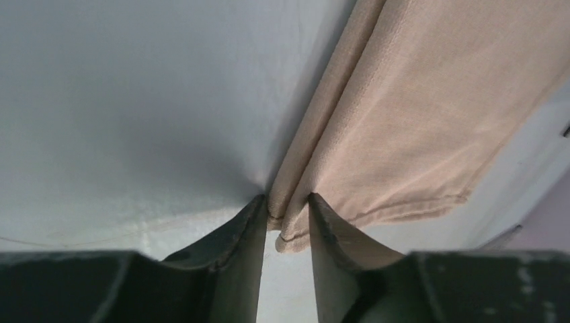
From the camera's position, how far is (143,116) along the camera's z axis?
0.096 m

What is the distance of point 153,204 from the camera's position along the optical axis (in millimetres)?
118

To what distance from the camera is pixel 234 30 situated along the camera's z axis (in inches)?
3.72

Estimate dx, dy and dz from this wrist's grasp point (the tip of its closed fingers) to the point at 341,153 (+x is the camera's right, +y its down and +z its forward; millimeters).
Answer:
(30, -23, 1)

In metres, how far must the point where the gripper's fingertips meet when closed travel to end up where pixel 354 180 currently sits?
0.050

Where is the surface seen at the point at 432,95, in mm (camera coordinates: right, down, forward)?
(86, -39, 169)

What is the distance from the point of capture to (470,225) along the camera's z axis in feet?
1.484

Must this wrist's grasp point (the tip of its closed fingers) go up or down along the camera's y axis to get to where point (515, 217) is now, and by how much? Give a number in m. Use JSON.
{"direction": "down", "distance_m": 0.104}

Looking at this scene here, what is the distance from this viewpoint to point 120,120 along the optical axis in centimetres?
9.3

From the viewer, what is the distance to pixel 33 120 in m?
0.081

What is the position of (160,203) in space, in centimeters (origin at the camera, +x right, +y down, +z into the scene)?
(-5.2, 1.7, 12.0)

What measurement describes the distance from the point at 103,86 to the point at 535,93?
0.323 m

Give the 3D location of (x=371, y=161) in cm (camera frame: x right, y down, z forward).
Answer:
(5.1, -0.1, 17.2)

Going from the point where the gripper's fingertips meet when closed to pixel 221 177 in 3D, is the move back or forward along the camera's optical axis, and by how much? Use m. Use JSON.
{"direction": "back", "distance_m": 0.021}

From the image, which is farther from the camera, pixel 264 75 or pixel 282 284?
pixel 282 284

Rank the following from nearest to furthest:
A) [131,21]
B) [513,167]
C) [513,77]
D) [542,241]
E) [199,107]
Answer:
[131,21] → [199,107] → [513,77] → [513,167] → [542,241]

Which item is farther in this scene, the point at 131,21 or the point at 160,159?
the point at 160,159

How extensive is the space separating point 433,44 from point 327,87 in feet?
0.210

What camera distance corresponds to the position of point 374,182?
0.187 metres

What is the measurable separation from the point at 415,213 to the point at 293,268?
0.392ft

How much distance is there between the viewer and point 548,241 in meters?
0.702

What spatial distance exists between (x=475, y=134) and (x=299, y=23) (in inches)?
7.81

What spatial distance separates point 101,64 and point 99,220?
61 mm

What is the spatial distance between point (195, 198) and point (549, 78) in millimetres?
310

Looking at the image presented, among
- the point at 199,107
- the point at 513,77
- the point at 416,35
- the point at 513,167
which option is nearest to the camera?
the point at 199,107

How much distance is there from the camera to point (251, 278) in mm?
90
